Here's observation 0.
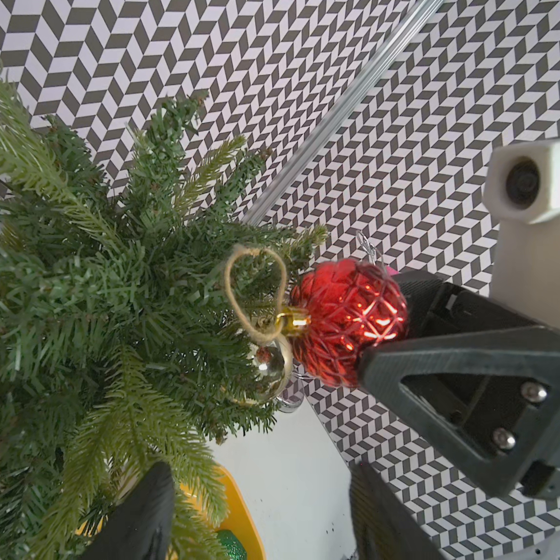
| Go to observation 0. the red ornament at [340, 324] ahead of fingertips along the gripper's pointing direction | 0.047 meters. |
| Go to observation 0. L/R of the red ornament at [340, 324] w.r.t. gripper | Right. |
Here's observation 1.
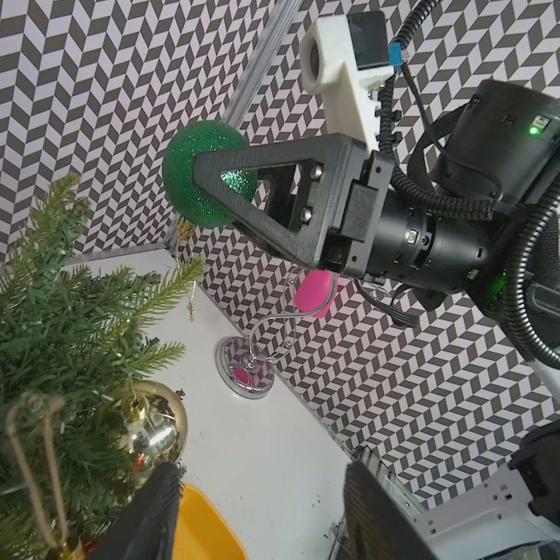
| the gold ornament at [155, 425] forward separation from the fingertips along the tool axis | 0.063 meters. |
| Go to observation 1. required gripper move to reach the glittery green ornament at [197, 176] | 0.021 meters left / 0.056 meters up / 0.112 meters forward. |
